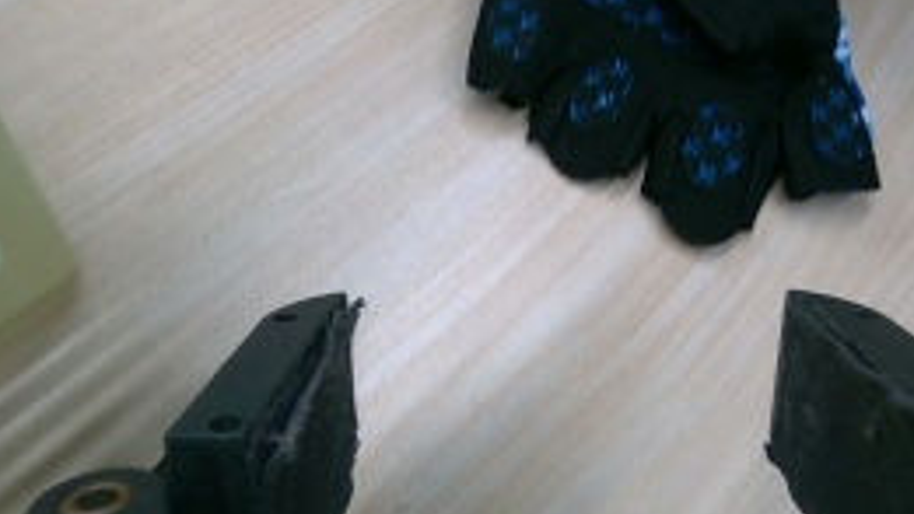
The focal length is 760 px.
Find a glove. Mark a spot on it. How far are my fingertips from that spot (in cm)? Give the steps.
Where the fingertips would meet: pixel (572, 341), depth ≈ 11.4 cm
Glove: pixel (660, 40), depth ≈ 17.3 cm
Ahead = object depth − fingertip depth = 17.3 − 11.4 = 5.9 cm
Right of the fingertips ≈ 2.5 cm
Down from the fingertips ≈ -6.5 cm
Total distance = √(ahead² + right² + down²) = √(5.9² + 2.5² + (-6.5)²) = 9.1 cm
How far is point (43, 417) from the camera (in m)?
0.121
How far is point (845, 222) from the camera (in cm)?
16.8
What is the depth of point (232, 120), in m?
0.153
